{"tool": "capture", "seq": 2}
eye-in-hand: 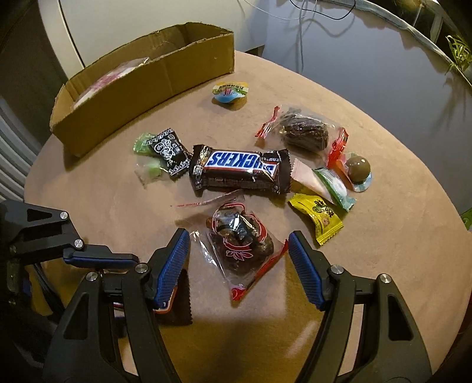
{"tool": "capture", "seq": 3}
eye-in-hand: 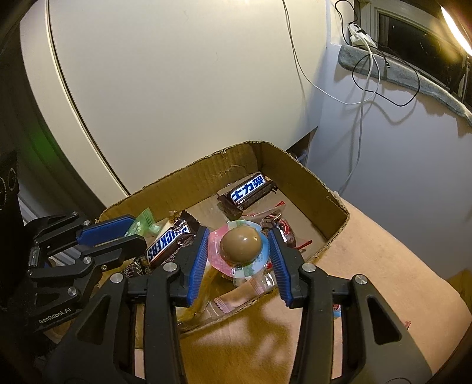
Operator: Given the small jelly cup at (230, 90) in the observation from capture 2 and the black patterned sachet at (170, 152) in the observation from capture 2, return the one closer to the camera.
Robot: black patterned sachet
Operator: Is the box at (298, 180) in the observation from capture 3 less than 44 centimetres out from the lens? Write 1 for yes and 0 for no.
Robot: 1
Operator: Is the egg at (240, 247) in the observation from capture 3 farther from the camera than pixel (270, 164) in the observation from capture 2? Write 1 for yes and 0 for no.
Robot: 0
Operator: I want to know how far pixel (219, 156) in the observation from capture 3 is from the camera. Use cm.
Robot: 24.2
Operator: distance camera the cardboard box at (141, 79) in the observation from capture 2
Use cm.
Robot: 15.2
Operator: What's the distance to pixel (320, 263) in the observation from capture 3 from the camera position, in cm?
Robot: 18.1
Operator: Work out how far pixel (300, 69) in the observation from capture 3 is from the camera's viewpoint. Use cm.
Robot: 36.7
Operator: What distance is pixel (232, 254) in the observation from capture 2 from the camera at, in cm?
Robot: 10.8
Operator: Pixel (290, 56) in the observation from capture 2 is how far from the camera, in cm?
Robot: 53.6
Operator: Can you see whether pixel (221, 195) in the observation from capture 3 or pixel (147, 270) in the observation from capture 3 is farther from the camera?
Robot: pixel (221, 195) in the observation from capture 3
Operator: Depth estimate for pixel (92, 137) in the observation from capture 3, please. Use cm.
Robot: 16.8
